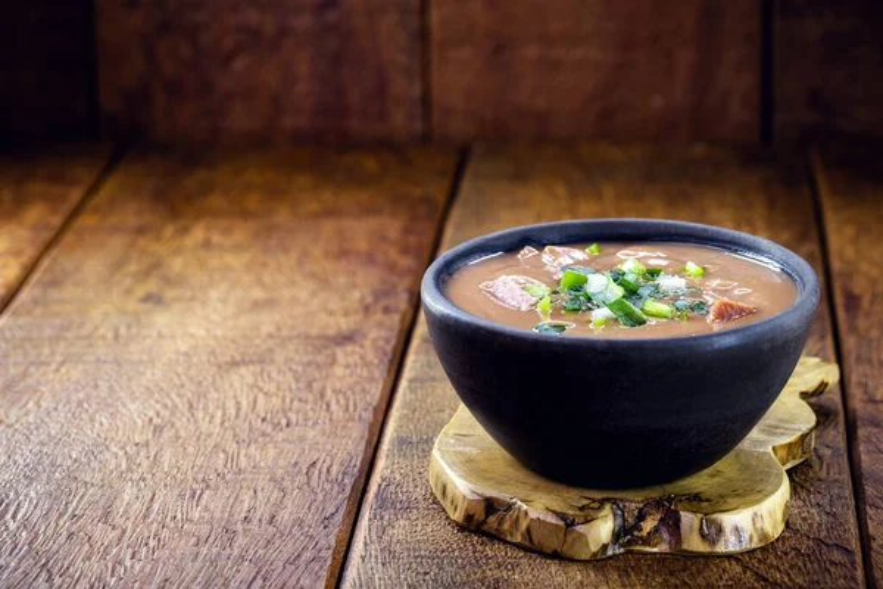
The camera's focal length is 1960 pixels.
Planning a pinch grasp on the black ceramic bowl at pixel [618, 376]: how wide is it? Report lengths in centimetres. Looks like 11.0 centimetres.
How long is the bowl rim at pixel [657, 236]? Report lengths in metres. Estimated 0.135 metres.
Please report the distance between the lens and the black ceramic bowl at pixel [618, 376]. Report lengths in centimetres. The depth is 60.4 centimetres.
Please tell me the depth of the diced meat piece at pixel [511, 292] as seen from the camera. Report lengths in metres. It's roughly 0.656 metres from the lens.
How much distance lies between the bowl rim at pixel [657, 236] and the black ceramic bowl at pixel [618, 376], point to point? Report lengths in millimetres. Best guess: 123 millimetres.
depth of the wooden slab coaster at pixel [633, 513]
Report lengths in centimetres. Depth: 63.0 centimetres.
